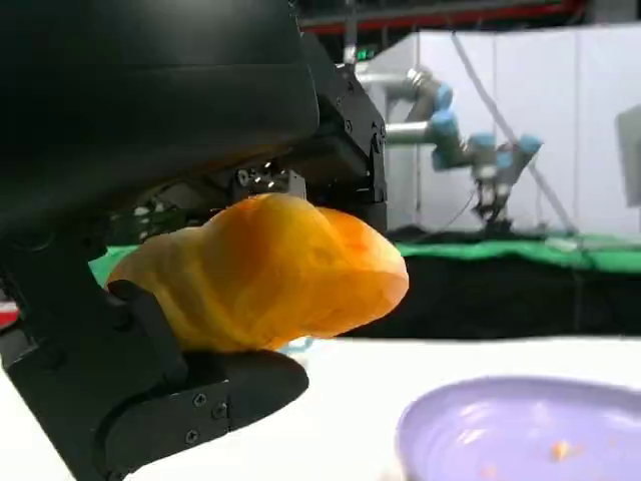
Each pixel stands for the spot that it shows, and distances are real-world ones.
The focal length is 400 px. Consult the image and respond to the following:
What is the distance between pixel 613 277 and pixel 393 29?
138.25 inches

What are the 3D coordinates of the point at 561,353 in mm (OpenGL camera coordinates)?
(259, -123, -430)

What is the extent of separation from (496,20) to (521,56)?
1978 millimetres

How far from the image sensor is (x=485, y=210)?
1.223m

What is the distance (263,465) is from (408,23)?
158.97 inches

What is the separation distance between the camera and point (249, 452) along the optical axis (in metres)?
0.244

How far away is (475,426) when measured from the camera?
24.4 centimetres

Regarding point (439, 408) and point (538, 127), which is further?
point (538, 127)

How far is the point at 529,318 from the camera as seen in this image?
0.734 metres

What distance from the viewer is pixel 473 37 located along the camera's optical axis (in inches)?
76.09

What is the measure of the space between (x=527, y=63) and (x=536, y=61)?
42 mm

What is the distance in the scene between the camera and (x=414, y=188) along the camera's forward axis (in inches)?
66.39

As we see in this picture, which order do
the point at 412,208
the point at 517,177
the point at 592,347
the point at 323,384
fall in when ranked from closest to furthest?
the point at 323,384 → the point at 592,347 → the point at 517,177 → the point at 412,208

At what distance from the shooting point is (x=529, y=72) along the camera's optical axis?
1894 mm

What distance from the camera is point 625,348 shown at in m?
0.442

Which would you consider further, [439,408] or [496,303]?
[496,303]

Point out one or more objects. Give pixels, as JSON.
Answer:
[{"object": "bread", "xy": [265, 276]}]

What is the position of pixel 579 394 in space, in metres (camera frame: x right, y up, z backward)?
(0.174, -0.105, -0.267)
